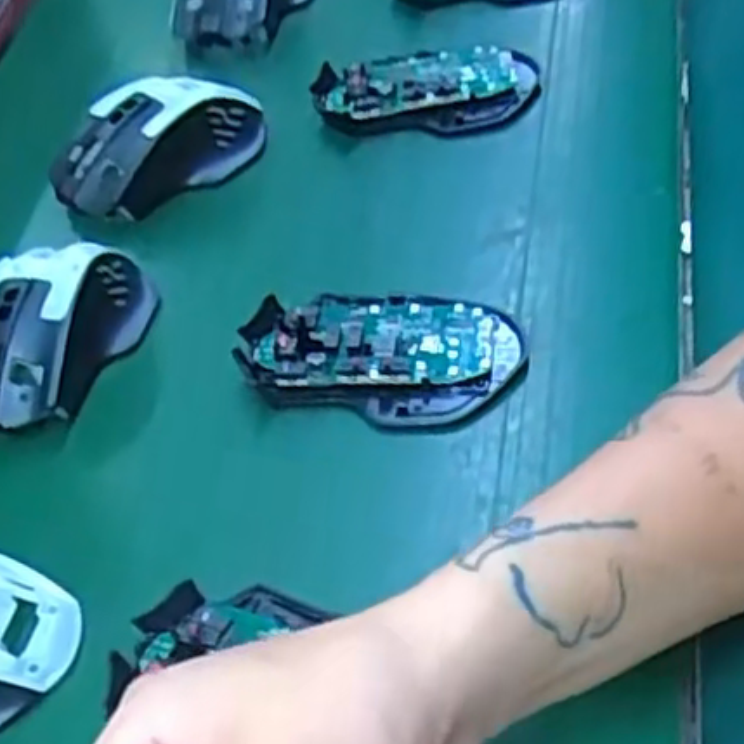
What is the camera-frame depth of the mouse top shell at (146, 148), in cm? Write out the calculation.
Edge pixels: (53, 190), (257, 101)
Real size across the line of sight ≈ 11.0 cm
Size in pixels = √((257 - 53)² + (190 - 101)²) = 223 px
Focal length ≈ 1080 px
Distance = focal length · real size / size in pixels = 1080 · 11.0 / 223 = 53.3 cm
